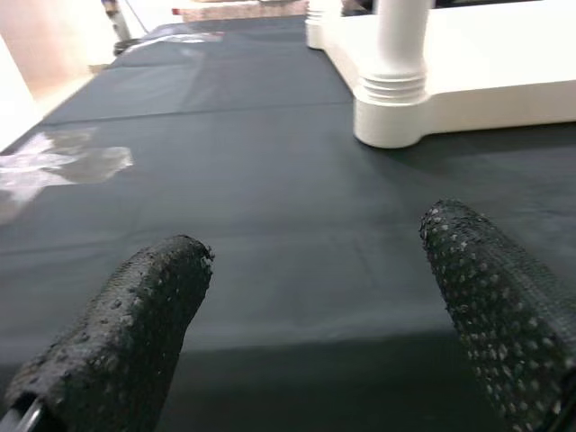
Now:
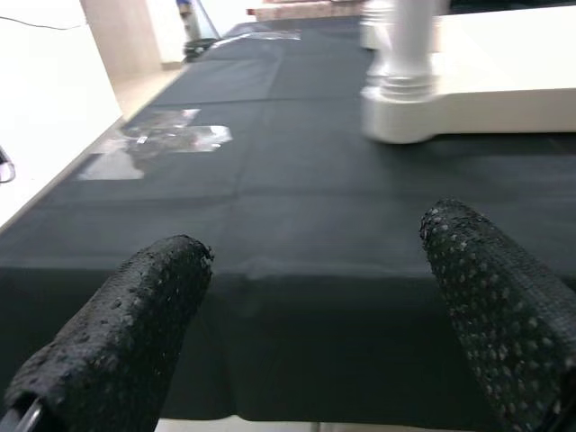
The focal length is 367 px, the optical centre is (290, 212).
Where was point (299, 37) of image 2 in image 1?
[221, 40]
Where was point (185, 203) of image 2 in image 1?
[58, 258]
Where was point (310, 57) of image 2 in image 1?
[233, 61]
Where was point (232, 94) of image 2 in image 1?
[141, 108]
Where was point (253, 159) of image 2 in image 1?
[152, 191]
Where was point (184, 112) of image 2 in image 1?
[81, 131]
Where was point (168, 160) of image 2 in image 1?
[48, 196]
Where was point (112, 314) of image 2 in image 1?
on the gripper
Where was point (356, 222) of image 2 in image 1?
[266, 272]
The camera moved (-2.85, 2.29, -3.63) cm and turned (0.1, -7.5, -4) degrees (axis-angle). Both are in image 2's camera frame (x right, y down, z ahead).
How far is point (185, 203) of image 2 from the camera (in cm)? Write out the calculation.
Same point in image 1: (58, 258)
Lens distortion: small
Without the rotation = (58, 258) rotated by (-0.1, 7.5, 4) degrees = (118, 242)
Parallax in x = 118 - 185 = -67 px
Pixels from centre = 118 - 290 = -172 px
Depth = (focal length * move right - pixels from centre * move ahead) / parallax = (367 * (-2.85) - (-172) * (-3.63)) / (-67) = (-1045.95 - 624.36) / (-67) = -1670.31 / (-67) = 24.9 cm
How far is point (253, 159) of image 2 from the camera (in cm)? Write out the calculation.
Same point in image 1: (152, 191)
Lens distortion: small
Without the rotation = (152, 191) rotated by (-0.1, 7.5, 4) degrees = (206, 185)
Parallax in x = 206 - 253 = -47 px
Pixels from centre = 206 - 290 = -84 px
Depth = (focal length * move right - pixels from centre * move ahead) / parallax = (367 * (-2.85) - (-84) * (-3.63)) / (-47) = (-1045.95 - 304.92) / (-47) = -1350.87 / (-47) = 28.7 cm
